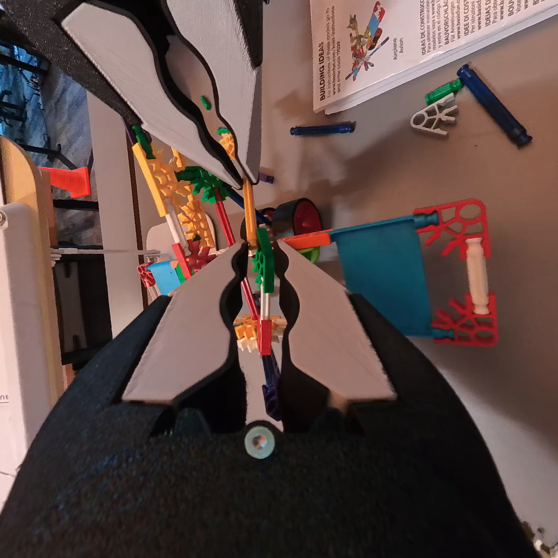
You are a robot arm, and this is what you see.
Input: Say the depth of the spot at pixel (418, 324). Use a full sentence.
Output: The spot at pixel (418, 324) has a depth from the camera of 133 millimetres.
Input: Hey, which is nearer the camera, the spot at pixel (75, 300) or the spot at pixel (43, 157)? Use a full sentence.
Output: The nearer to the camera, of the spot at pixel (75, 300) and the spot at pixel (43, 157), is the spot at pixel (75, 300).
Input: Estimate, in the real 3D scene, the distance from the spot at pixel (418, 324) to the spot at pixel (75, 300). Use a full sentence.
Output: A string stretched from the spot at pixel (418, 324) to the spot at pixel (75, 300) would measure 1443 millimetres.
